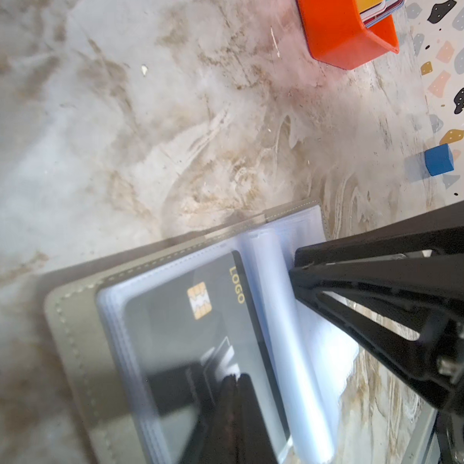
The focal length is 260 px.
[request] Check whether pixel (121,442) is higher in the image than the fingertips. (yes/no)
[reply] No.
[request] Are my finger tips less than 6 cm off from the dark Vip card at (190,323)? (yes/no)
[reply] Yes.
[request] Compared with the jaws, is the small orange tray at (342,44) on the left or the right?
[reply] Right.
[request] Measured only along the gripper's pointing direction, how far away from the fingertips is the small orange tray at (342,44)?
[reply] 16.9 cm.
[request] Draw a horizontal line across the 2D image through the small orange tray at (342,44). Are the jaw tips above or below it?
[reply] Below.
